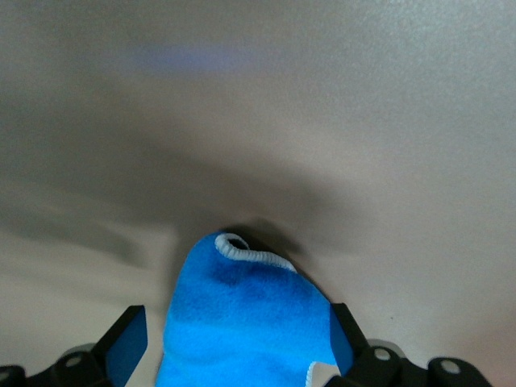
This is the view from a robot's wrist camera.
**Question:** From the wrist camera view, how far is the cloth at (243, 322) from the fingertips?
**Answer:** around 1.4 centimeters

